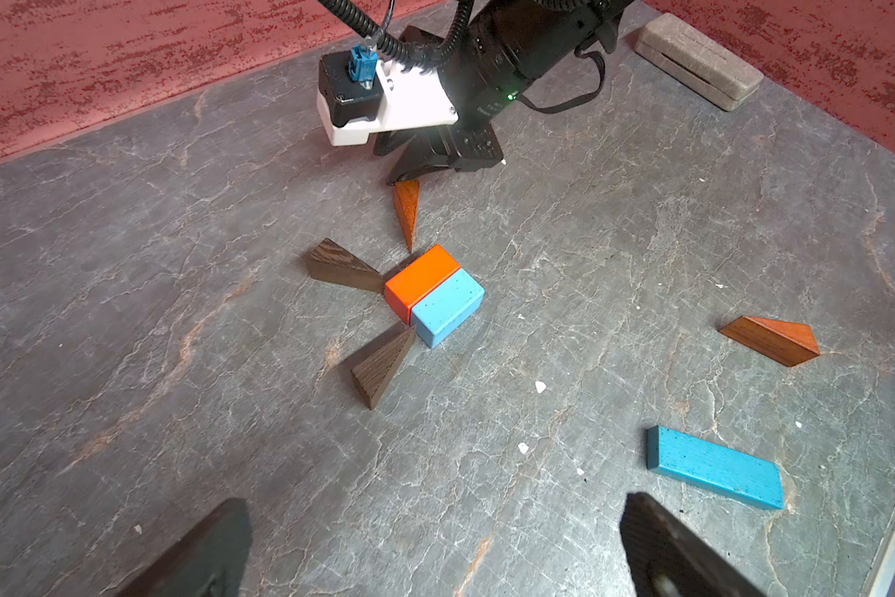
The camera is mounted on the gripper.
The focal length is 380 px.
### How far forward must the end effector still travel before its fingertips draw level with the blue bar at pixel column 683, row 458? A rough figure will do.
14 cm.

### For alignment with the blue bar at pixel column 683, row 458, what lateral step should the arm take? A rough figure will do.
Right: 18 cm.

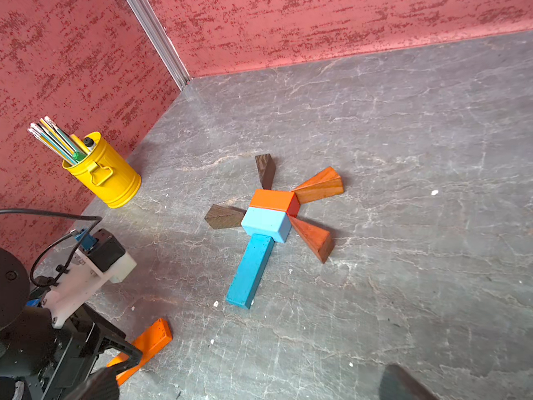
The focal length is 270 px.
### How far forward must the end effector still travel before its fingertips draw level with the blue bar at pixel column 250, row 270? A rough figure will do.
22 cm.

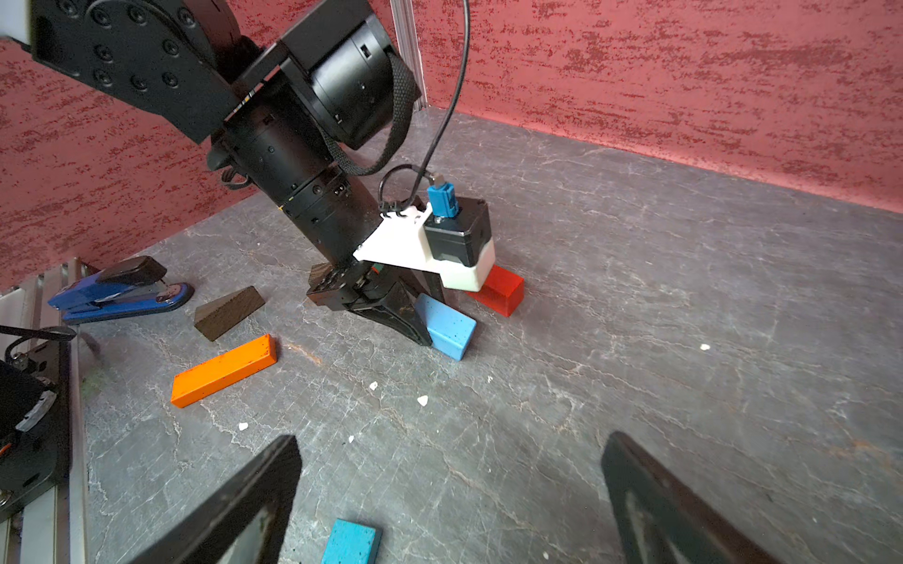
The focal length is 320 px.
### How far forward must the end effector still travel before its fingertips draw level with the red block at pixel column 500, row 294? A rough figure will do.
20 cm.

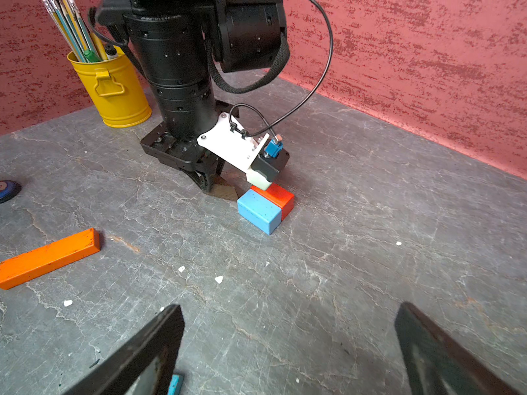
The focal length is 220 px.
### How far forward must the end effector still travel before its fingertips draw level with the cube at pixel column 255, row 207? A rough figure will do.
20 cm.

